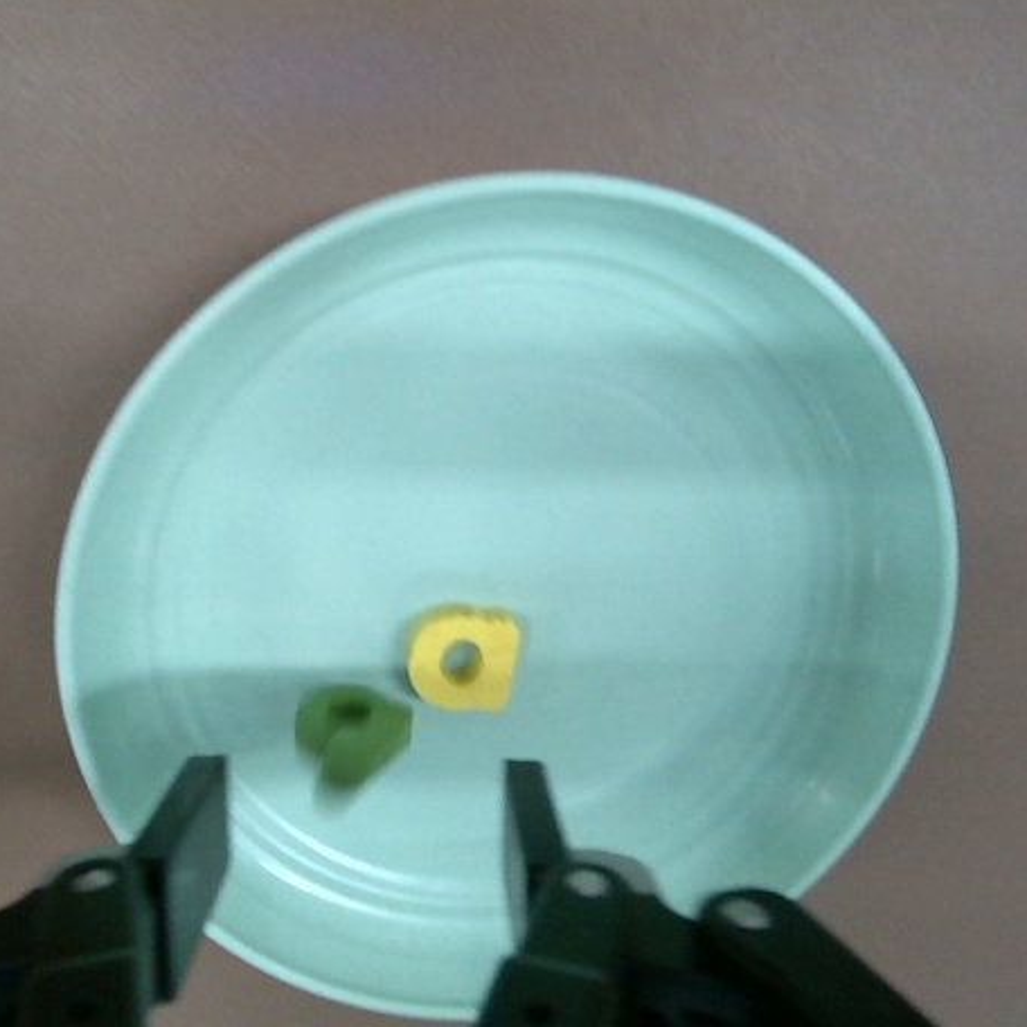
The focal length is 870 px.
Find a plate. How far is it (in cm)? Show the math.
Position in the image: (647, 397)
Opposite edges: (72, 740), (930, 423)
Size in the image = √((930 - 72)² + (740 - 423)²) = 915 px
Real size ≈ 19.3 cm
Distance = focal length · real size / size in the image = 870 · 19.3 / 915 = 18.4 cm
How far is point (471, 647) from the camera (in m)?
0.210
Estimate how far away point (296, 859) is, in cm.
21.5
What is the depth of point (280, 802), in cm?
21.4
